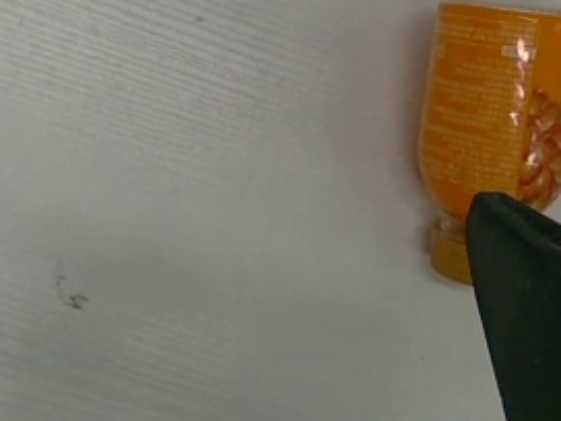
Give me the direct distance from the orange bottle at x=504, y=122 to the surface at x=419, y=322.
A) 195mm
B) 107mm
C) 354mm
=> B) 107mm
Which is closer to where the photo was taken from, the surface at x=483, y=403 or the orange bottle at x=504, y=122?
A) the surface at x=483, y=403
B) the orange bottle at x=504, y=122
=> B) the orange bottle at x=504, y=122
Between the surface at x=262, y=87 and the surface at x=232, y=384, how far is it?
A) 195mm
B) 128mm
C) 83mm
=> B) 128mm
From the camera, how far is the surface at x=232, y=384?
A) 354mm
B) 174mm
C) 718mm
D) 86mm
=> A) 354mm
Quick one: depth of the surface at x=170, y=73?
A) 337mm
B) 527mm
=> A) 337mm
